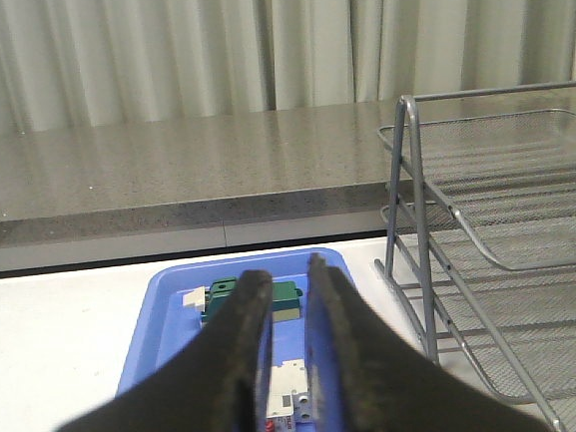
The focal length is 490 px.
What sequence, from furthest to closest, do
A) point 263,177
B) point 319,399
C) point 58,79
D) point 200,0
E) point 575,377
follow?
point 58,79, point 200,0, point 263,177, point 575,377, point 319,399

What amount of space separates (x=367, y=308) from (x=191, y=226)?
67.4cm

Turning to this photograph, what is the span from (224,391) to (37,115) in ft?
4.399

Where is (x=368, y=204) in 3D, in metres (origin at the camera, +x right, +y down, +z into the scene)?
(0.126, -0.019, 0.760)

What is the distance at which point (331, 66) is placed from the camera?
122.5cm

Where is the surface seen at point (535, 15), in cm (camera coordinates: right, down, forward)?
(62.8, -50.9, 122.2)

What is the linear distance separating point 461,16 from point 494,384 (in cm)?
102.4

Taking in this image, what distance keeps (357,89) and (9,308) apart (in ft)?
3.086

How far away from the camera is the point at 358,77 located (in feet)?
4.132

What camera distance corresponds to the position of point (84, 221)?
730mm

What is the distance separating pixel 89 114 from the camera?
1.235 metres

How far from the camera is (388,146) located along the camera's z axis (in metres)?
0.603

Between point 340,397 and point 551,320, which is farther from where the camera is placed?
point 551,320

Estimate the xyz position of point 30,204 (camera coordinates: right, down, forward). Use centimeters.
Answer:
(-40.4, -1.9, 77.5)

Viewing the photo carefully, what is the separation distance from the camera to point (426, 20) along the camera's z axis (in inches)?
48.45

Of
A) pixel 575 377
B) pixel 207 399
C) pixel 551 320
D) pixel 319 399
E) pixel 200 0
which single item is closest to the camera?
pixel 207 399

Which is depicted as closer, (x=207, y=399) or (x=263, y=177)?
(x=207, y=399)

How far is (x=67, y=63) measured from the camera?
1202mm

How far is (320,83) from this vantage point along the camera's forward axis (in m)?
1.239

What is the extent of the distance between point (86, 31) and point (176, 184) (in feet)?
1.957

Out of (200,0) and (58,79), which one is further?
(58,79)

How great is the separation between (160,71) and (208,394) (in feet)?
4.063

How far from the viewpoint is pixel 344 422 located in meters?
0.072
